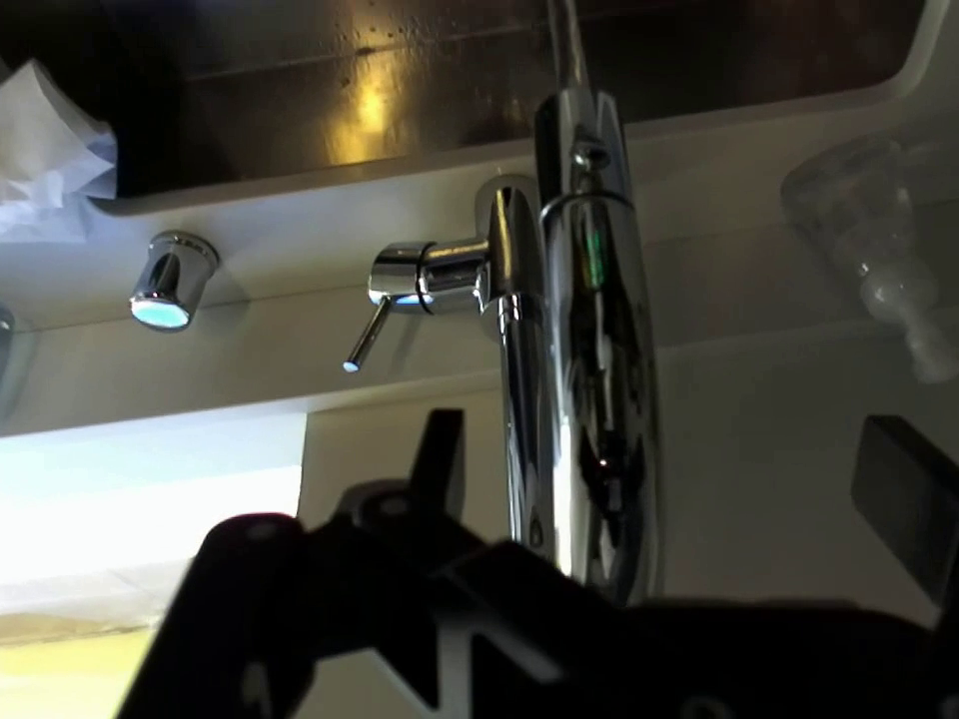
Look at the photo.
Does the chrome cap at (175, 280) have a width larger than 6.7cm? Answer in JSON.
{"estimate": false}
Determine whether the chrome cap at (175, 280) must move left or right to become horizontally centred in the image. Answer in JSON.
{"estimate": "right"}
